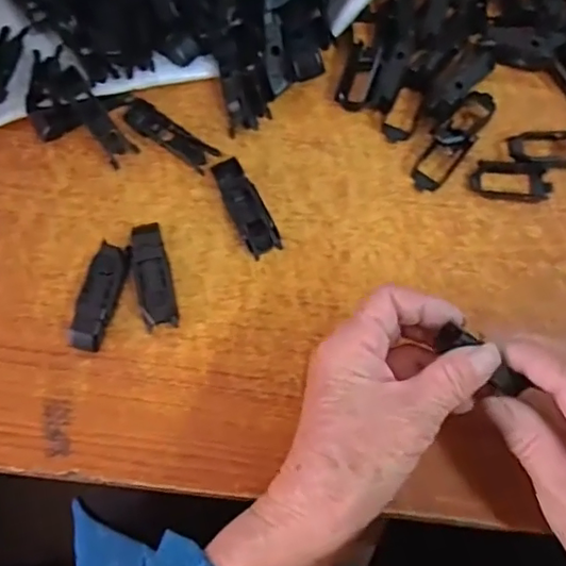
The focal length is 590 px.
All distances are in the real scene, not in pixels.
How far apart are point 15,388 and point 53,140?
16.2 cm

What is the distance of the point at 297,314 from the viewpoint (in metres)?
0.372

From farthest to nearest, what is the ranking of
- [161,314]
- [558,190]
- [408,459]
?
[558,190] > [161,314] > [408,459]

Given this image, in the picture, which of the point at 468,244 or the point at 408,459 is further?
the point at 468,244

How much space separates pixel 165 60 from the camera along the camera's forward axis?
383 mm

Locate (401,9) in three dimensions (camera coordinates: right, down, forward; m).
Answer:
(0.082, -0.190, 0.406)

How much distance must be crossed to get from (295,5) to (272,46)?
32 mm

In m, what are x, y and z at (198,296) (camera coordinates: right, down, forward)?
(-0.053, 0.008, 0.370)

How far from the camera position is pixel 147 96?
15.46 inches

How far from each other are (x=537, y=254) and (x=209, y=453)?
238 mm

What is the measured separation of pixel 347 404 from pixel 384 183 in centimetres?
17.0

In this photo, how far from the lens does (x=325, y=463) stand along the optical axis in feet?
0.866

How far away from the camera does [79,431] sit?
350mm

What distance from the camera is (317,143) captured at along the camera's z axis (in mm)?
396

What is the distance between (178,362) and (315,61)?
20.8cm

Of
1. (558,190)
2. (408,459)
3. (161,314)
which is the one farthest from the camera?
(558,190)

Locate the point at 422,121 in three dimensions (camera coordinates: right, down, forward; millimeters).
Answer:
(93, -108, 396)

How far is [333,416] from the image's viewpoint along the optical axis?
0.275 meters

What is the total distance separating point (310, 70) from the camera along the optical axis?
37.5cm

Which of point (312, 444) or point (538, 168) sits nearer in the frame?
point (312, 444)

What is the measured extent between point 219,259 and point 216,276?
0.011m

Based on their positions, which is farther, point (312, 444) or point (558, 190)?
point (558, 190)

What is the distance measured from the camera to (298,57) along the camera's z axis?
1.219 ft
